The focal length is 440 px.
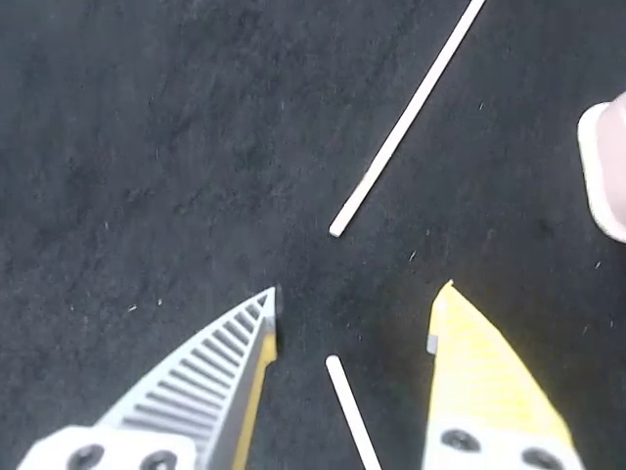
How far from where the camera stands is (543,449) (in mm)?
72

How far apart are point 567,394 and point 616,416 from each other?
0.079 ft

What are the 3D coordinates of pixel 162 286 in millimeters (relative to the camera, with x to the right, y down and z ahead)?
(-61, 25, 194)

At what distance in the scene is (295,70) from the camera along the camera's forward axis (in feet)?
0.739

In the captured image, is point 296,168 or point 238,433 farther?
point 296,168

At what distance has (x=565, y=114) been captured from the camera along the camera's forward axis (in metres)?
0.229

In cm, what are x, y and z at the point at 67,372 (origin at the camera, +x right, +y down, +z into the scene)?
(-9.7, 5.9, 18.3)

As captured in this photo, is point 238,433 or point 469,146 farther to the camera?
point 469,146

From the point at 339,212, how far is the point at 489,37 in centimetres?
12.9

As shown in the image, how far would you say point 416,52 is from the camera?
232 mm

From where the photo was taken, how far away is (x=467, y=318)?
0.384 feet

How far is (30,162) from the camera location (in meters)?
0.204

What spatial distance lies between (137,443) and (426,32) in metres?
0.233

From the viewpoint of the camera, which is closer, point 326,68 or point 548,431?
point 548,431

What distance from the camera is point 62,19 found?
224 millimetres

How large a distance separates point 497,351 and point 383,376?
9.5cm

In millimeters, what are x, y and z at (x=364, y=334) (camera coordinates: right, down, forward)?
(27, 46, 194)

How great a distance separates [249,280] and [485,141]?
0.441ft

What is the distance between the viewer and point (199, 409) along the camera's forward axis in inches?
3.40

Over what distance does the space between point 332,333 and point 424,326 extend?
0.041m

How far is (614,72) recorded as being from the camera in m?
0.237
